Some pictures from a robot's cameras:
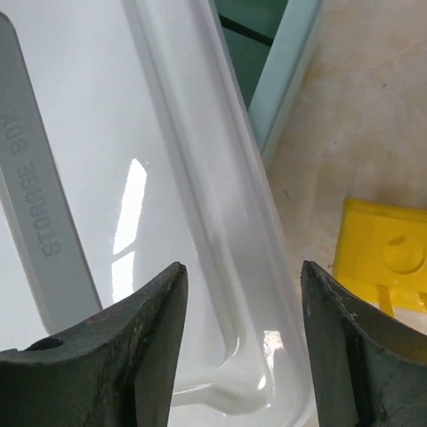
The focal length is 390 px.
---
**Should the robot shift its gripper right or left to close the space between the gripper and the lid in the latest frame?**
left

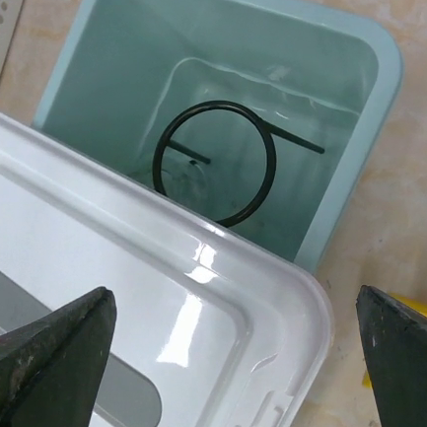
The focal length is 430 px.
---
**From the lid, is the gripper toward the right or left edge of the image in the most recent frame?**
right

